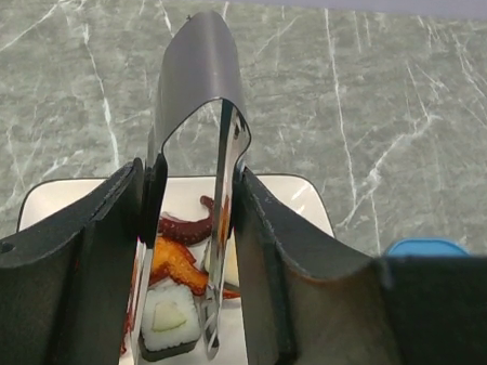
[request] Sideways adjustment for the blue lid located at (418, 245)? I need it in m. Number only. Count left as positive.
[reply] -0.206
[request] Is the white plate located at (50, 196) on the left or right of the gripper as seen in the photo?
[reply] left
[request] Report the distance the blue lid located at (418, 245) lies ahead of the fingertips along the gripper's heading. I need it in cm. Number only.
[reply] 8.4
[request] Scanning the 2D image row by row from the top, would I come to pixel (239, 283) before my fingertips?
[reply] no
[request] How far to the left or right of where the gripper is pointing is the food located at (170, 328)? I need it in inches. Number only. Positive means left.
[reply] 0.7
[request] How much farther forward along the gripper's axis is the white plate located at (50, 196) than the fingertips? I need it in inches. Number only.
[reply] 3.2
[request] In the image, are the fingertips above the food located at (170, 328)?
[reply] yes
